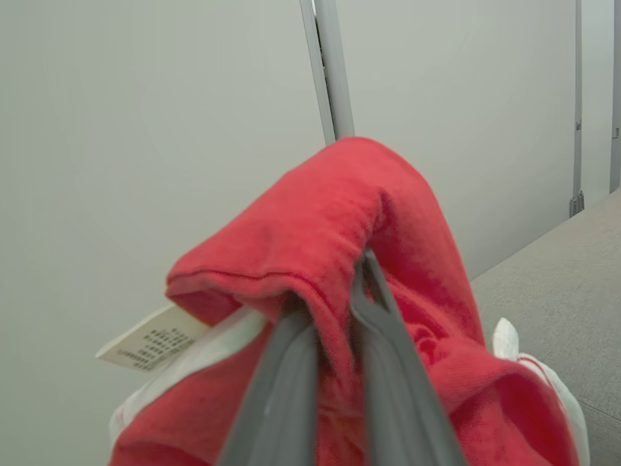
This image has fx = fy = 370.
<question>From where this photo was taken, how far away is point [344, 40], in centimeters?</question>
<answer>about 69.9 centimeters</answer>
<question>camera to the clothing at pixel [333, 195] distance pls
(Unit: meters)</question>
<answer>about 0.101 meters</answer>
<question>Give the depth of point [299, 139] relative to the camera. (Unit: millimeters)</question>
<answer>about 688 millimeters</answer>
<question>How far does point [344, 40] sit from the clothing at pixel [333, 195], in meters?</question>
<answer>about 0.699 meters</answer>
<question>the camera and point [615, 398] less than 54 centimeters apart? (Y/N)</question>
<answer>Y</answer>
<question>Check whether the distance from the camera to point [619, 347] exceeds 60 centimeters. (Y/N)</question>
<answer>N</answer>
